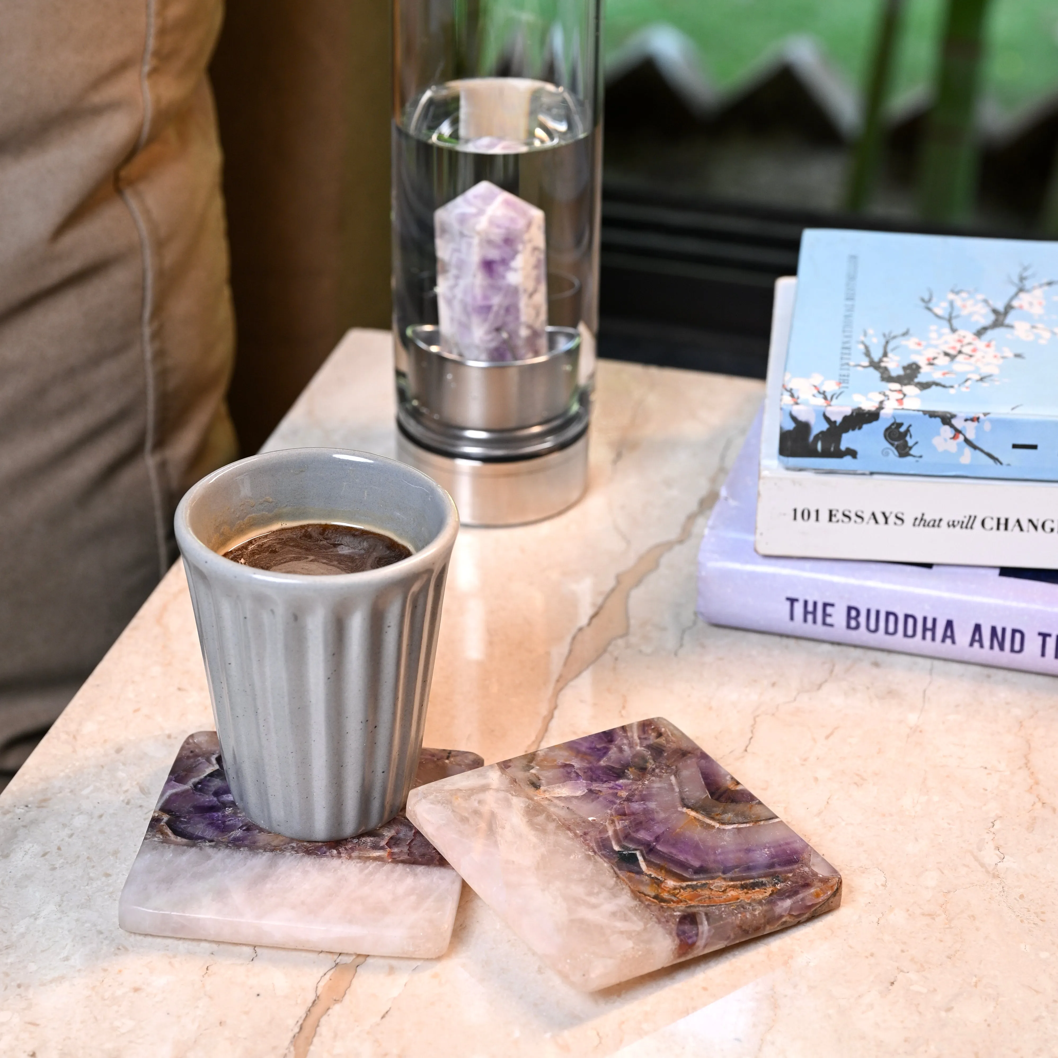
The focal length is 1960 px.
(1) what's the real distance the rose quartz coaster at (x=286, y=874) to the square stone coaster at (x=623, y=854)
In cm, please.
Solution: Close to 10 centimetres.
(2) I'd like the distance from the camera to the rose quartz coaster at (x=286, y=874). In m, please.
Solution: Roughly 0.59 metres from the viewpoint.
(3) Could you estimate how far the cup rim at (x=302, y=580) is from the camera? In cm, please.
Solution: Roughly 54 centimetres from the viewpoint.
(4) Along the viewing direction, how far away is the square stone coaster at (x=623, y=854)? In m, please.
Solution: Close to 0.60 metres.
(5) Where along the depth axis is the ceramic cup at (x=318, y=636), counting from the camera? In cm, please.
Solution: Maybe 56 centimetres.
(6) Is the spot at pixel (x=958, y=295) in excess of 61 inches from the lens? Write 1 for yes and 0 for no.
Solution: 0
